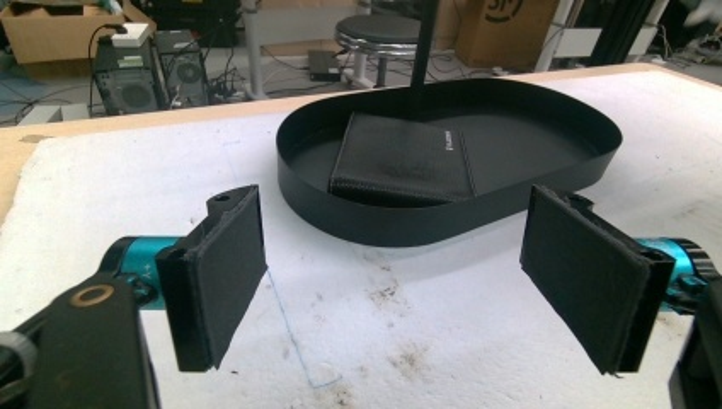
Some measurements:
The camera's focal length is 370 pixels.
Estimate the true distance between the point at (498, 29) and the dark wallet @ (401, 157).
243.8cm
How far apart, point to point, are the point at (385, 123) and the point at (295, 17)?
151.0cm
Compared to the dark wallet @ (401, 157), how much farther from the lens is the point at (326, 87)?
175.4cm
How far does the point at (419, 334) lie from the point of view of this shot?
17.8cm
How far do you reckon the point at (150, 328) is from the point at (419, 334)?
12.6cm
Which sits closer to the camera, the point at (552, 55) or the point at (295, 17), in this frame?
the point at (295, 17)
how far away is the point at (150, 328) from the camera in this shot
17.0cm
